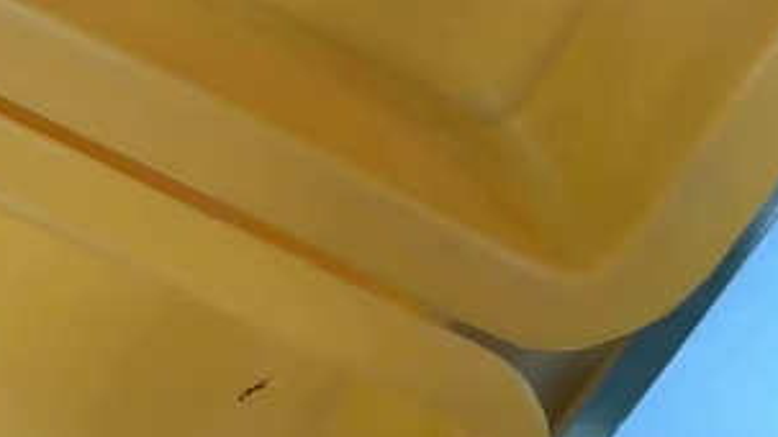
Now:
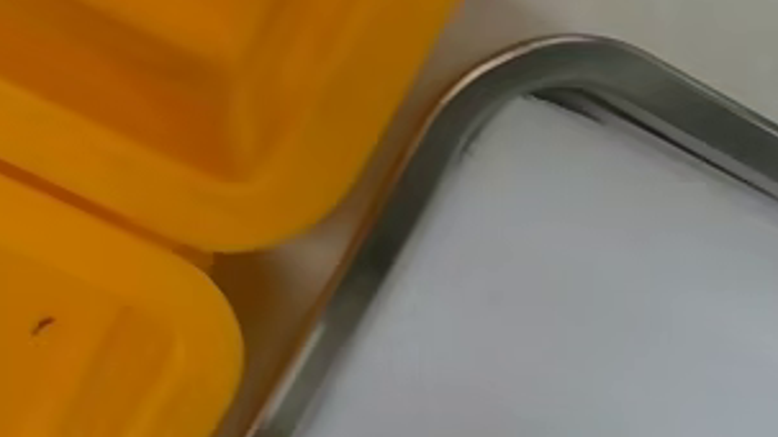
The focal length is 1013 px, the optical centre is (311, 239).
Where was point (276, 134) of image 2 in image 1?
[619, 215]
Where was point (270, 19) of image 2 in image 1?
[543, 60]
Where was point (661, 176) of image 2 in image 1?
out of view
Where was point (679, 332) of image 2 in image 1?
out of view
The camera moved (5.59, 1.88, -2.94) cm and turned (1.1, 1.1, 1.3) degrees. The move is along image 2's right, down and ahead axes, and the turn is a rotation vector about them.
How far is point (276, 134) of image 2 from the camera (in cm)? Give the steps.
Same point in image 1: (619, 215)
Lens distortion: small
Corrected for the turn = (619, 215) rotated by (-1.1, -1.1, -1.3) degrees = (597, 228)
Parallax in x = 597 − 276 = 321 px
Pixels from centre = 597 − 311 = 286 px
Depth = (focal length × move right − pixels from centre × move ahead) ÷ parallax = (1013 × 5.59 − 286 × (-2.94)) ÷ 321 = (5662.67 − (-840.84)) ÷ 321 = 6503.51 ÷ 321 = 20.3 cm
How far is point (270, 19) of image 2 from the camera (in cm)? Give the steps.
Same point in image 1: (543, 60)
Lens distortion: small
Corrected for the turn = (543, 60) rotated by (-1.1, -1.1, -1.3) degrees = (518, 76)
Parallax in x = 518 − 270 = 248 px
Pixels from centre = 518 − 311 = 207 px
Depth = (focal length × move right − pixels from centre × move ahead) ÷ parallax = (1013 × 5.59 − 207 × (-2.94)) ÷ 248 = (5662.67 − (-608.58)) ÷ 248 = 6271.25 ÷ 248 = 25.3 cm
